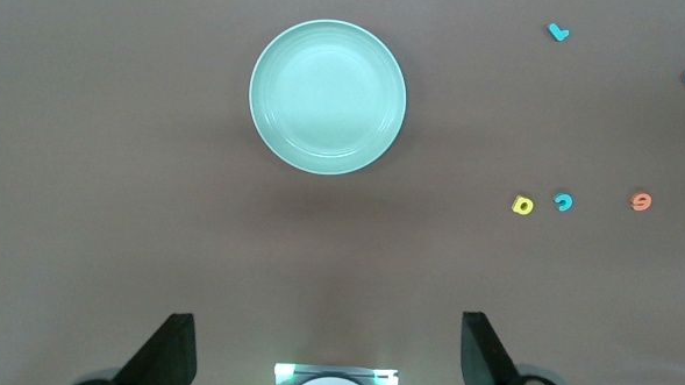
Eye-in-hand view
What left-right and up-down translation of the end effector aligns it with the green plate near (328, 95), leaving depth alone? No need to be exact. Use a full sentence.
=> The planar move that aligns the end effector with the green plate near (328, 95) is 0.03 m left and 0.10 m up.
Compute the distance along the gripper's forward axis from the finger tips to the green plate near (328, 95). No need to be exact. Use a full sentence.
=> Only counting the approach direction, the green plate near (328, 95) is forward of the fingertip plane by 0.44 m.
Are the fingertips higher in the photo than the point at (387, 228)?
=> No.
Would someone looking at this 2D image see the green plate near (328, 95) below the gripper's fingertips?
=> No.
